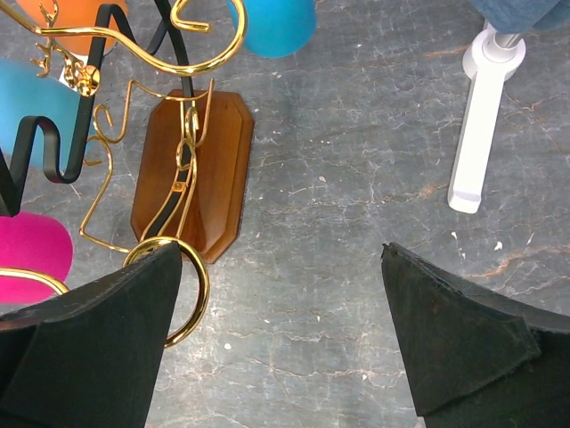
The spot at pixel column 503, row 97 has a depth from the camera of 0.398 m.
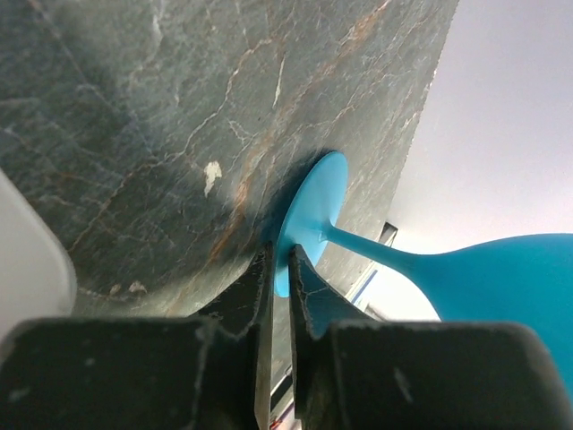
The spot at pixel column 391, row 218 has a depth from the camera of 0.435 m.
